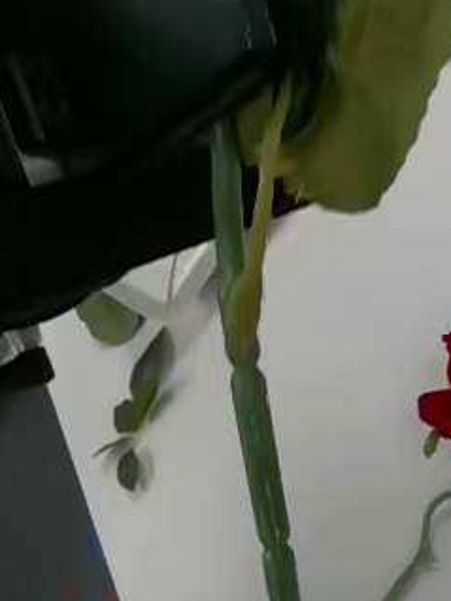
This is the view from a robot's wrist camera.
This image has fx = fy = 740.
which is nearer, point (397,401) or point (417,165)
[a] point (417,165)
[b] point (397,401)
[b] point (397,401)
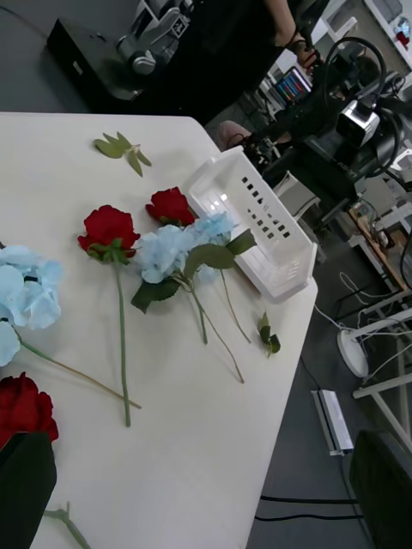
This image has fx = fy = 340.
which is nearer, point (66,276) or point (273,441)
[a] point (273,441)
[b] point (66,276)
[b] point (66,276)
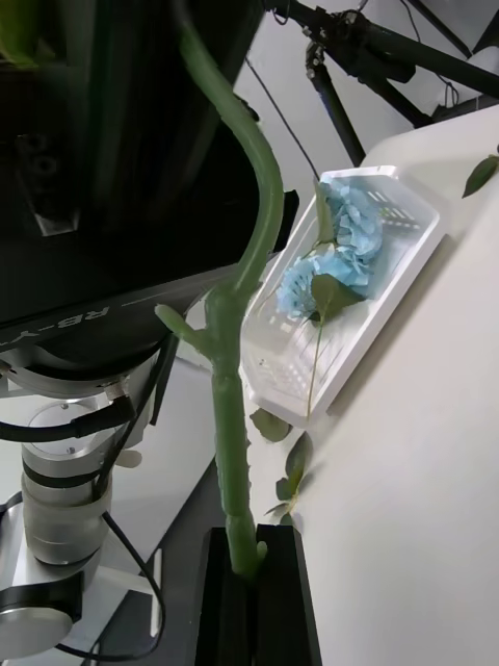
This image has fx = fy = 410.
which is nearer, point (411,355) or point (304,123)
[a] point (411,355)
[b] point (304,123)
[a] point (411,355)
